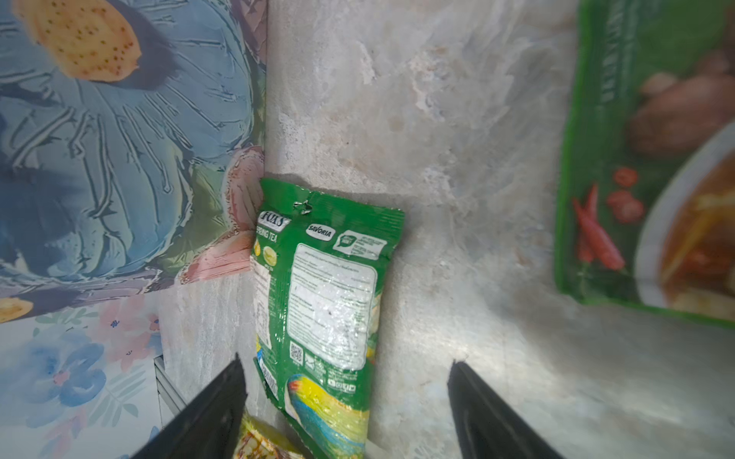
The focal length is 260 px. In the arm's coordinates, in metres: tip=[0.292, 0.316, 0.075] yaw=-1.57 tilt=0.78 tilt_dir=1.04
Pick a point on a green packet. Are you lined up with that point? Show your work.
Green packet: at (327, 240)
Going straight down, the gripper lands at: (418, 319)
Error right in the picture ≈ -0.046 m
Error up in the picture ≈ 0.039 m
Picture right, in the arm's axes = (cos(yaw), sin(yaw)) = (cos(-1.57), sin(-1.57)) = (0.001, -1.000)
Picture up, in the arm's axes = (-sin(yaw), cos(yaw)) = (1.000, 0.001)
Move = error right · picture right + error up · picture up = -0.046 · (0.001, -1.000) + 0.039 · (1.000, 0.001) = (0.039, 0.046) m
Target = tip + move = (0.292, 0.316) + (0.039, 0.046) = (0.331, 0.362) m
Distance to move = √(0.039² + 0.046²) = 0.060 m
Lined up (within 0.02 m)? 0.060 ≥ 0.02, so no
